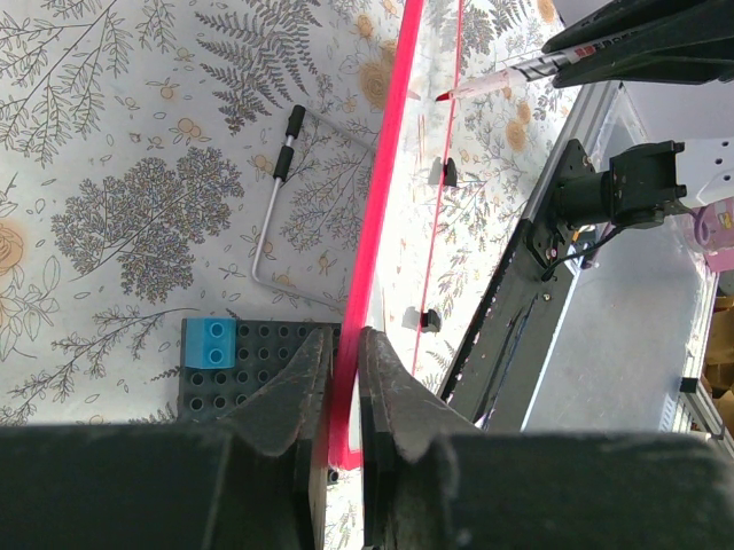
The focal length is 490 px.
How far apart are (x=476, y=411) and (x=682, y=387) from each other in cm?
57.0

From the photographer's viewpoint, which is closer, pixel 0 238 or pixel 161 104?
pixel 0 238

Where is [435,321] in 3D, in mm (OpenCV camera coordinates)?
(59, 41, 434)

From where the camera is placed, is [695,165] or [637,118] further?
[637,118]

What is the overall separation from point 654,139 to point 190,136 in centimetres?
83.1

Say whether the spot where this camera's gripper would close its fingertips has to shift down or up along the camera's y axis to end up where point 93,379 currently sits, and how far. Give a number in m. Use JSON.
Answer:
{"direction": "down", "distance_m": 0.043}

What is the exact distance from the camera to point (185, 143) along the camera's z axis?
0.340m

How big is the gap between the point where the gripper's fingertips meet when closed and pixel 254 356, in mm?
215

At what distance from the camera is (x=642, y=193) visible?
53.5cm

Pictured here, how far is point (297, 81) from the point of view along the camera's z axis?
1.322 feet

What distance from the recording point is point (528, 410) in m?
0.569

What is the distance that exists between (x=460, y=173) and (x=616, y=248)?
0.361 metres

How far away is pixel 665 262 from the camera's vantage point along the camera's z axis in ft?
2.861

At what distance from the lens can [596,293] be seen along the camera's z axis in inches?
27.61

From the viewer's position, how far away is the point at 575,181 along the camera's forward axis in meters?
0.621

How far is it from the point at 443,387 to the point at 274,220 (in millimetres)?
241

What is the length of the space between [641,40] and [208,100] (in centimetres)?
27.2

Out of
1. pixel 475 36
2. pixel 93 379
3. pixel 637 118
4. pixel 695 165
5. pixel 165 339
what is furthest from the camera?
pixel 637 118

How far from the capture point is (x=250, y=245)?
14.39 inches

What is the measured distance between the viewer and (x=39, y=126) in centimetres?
28.5

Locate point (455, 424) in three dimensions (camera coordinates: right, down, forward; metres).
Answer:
(0.014, 0.024, 0.079)

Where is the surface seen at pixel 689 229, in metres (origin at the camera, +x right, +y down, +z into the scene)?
(0.617, -0.086, 0.948)

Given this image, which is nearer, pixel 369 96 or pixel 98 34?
pixel 98 34

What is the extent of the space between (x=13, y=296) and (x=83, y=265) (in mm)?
40

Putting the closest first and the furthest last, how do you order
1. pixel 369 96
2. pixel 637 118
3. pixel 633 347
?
pixel 369 96
pixel 633 347
pixel 637 118

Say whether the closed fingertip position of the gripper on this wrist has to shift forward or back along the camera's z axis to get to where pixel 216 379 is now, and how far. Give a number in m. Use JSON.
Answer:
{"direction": "forward", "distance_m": 0.175}

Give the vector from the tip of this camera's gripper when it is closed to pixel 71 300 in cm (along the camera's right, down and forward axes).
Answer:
(-17.1, -0.5, 13.9)
